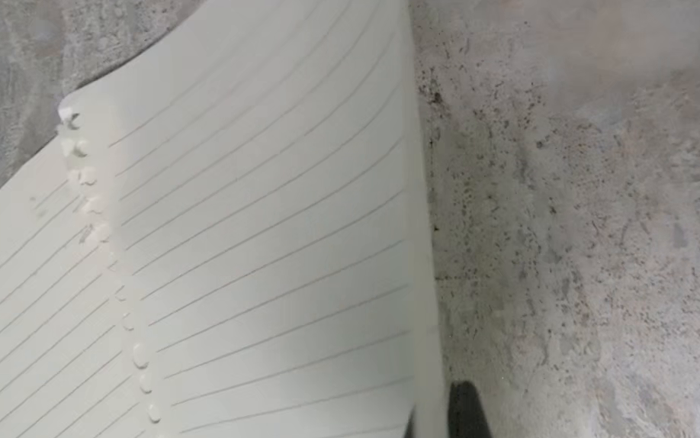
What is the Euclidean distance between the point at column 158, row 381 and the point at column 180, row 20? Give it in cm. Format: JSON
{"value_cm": 11.1}
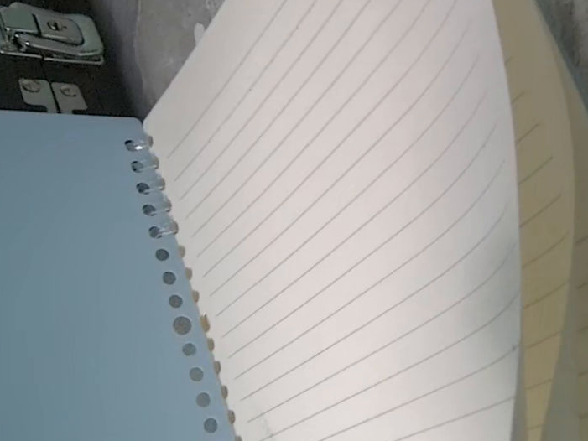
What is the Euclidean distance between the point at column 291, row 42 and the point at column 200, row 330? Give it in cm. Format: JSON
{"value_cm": 11.7}
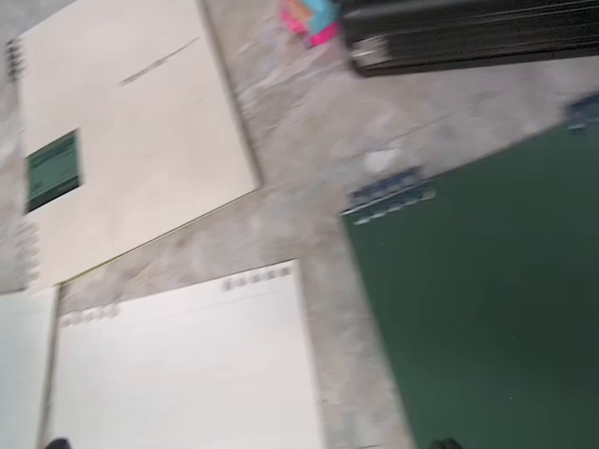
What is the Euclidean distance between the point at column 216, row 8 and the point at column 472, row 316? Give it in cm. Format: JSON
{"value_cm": 29.7}
